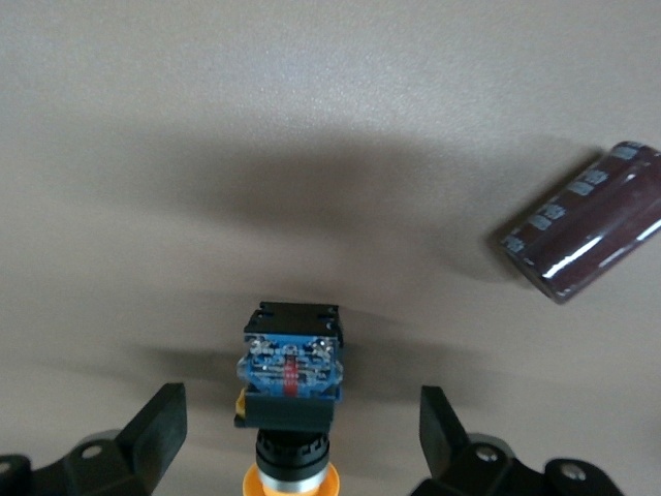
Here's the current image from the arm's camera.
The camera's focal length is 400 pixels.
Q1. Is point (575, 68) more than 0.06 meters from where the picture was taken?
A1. yes

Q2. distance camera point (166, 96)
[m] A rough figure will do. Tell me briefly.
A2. In camera coordinates, point (166, 96) has a depth of 0.14 meters.

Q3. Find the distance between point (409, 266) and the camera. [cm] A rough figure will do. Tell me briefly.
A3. The distance between the lens and point (409, 266) is 15 centimeters.

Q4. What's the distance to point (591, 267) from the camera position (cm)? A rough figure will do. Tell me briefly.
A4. Relative to the camera, point (591, 267) sits at a depth of 13 centimeters.

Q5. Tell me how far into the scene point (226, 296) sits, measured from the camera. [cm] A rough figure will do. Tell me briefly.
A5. From where the picture was taken, point (226, 296) is about 16 centimeters away.

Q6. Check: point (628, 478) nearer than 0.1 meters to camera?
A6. no

